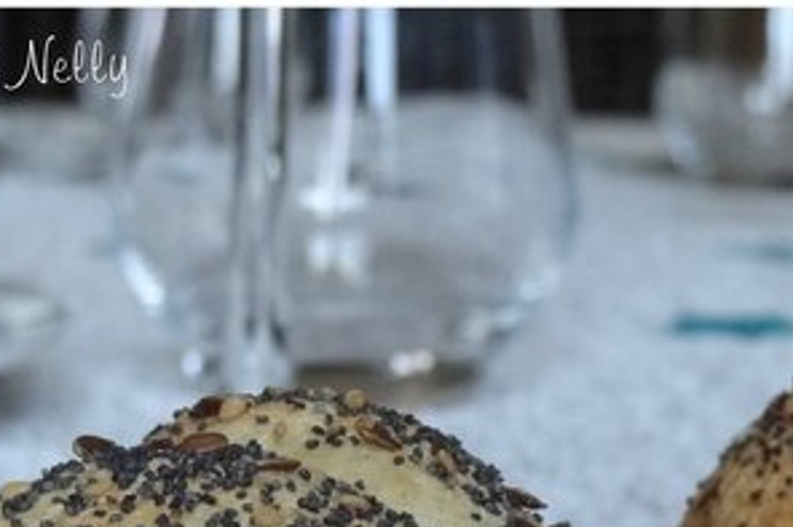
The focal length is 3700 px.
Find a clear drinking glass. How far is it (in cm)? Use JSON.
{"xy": [341, 185], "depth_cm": 87.3}
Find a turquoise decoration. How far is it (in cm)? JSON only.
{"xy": [746, 325], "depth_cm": 90.6}
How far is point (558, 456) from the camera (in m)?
0.763
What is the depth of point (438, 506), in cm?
54.0
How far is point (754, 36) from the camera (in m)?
1.199
